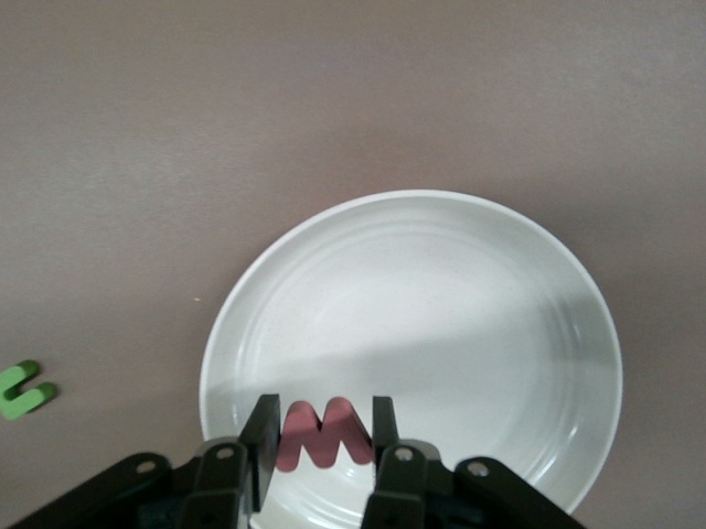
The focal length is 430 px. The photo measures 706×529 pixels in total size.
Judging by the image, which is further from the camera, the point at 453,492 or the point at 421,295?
the point at 421,295

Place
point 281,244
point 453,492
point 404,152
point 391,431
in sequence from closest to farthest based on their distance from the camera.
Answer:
point 453,492
point 391,431
point 281,244
point 404,152

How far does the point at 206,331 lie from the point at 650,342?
23.2 centimetres

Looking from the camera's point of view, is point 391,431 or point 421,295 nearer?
point 391,431

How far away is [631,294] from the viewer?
0.220 metres

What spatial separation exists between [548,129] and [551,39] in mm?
41

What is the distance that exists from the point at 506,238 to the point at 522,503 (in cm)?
12.5

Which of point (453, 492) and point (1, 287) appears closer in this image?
point (453, 492)

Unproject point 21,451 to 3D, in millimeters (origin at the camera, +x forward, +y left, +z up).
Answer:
(225, 177, -98)

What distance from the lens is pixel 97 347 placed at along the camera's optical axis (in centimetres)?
21.7

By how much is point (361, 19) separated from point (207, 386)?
0.183 meters

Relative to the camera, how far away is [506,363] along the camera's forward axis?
8.52 inches

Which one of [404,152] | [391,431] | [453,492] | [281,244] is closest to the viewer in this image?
[453,492]

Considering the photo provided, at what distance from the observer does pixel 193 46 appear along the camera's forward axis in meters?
0.197

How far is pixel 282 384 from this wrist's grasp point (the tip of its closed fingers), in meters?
0.057

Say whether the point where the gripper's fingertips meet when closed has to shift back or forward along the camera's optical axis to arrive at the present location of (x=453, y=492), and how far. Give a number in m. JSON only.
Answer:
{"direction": "back", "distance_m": 0.056}

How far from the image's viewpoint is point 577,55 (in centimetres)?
20.1

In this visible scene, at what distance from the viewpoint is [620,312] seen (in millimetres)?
221

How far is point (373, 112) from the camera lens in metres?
0.203

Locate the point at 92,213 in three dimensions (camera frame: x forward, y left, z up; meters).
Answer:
(0.207, 0.129, 0.026)

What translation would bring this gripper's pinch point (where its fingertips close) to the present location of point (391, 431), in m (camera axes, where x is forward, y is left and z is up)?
(-0.032, -0.022, 0.009)

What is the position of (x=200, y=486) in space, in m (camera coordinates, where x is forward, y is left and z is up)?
(0.103, 0.038, -0.053)

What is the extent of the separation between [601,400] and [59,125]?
29.4 cm

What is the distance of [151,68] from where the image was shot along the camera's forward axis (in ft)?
0.648

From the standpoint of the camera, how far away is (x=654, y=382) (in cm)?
22.7

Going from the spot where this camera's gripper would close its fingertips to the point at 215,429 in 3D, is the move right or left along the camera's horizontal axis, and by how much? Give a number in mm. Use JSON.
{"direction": "left", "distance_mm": 55}

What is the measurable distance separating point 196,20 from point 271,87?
1.77 inches
